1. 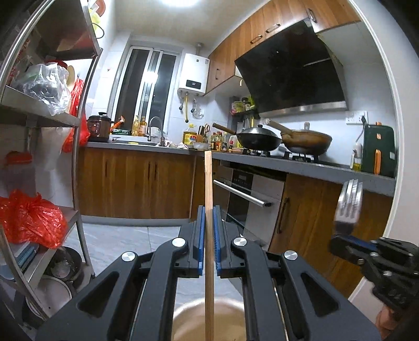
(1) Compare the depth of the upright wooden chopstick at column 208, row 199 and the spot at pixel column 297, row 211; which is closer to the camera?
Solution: The upright wooden chopstick at column 208, row 199.
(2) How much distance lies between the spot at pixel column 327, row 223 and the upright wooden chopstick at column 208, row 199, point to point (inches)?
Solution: 18.8 inches.
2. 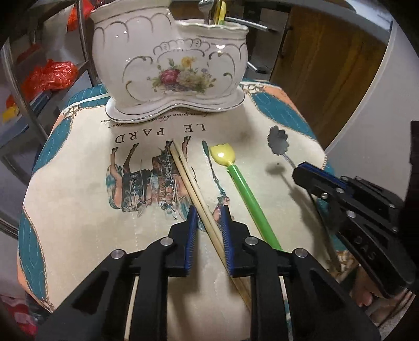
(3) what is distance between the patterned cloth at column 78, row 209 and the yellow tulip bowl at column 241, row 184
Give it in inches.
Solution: 6.4 inches.
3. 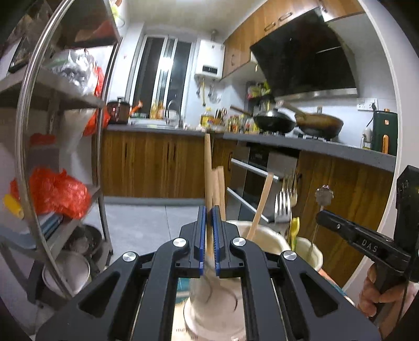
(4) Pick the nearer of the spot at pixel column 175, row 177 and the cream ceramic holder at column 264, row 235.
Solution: The cream ceramic holder at column 264, row 235.
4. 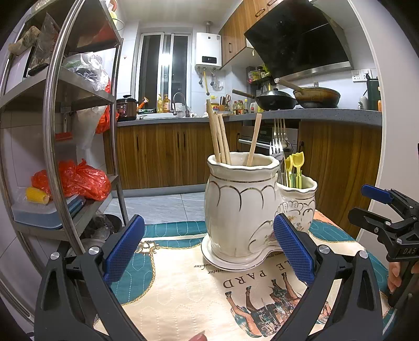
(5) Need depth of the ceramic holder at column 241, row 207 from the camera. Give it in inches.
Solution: 6.2 inches.
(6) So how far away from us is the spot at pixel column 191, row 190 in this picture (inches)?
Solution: 67.6 inches.
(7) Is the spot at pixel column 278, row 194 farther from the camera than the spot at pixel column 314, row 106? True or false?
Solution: False.
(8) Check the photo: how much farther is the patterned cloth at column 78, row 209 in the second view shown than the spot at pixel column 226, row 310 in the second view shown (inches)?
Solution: 1.1 inches.
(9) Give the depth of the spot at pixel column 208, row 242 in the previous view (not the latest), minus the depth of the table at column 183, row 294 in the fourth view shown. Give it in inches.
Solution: -1.5 inches.
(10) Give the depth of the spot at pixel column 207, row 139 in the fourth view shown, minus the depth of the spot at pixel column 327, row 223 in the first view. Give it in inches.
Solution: 48.6 inches.
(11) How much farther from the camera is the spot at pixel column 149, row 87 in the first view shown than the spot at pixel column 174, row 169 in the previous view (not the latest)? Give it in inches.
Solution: 13.0 inches.
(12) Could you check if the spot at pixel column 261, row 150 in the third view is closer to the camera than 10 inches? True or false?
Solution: False.
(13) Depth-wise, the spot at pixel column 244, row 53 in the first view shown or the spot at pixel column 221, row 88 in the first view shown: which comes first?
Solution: The spot at pixel column 244, row 53 in the first view shown.
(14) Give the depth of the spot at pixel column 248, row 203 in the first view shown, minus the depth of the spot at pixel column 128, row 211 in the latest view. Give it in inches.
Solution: -20.4 inches.
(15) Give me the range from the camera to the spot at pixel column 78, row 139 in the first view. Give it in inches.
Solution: 22.0 inches.
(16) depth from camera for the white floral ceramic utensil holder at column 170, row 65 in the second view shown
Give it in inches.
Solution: 5.0 inches.
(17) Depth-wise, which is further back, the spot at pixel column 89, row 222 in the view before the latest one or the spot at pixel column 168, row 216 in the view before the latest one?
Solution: The spot at pixel column 168, row 216 in the view before the latest one.
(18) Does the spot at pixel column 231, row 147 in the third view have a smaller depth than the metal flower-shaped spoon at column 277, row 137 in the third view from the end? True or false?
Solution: False.
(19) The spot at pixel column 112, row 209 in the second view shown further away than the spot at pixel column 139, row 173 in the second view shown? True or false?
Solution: False.
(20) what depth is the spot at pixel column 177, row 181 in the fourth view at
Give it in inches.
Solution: 65.0 inches.
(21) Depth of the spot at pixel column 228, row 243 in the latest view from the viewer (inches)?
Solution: 6.9 inches.
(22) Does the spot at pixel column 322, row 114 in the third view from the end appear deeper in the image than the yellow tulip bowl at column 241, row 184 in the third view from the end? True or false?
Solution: True.
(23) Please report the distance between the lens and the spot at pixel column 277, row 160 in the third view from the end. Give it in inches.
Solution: 6.8 inches.
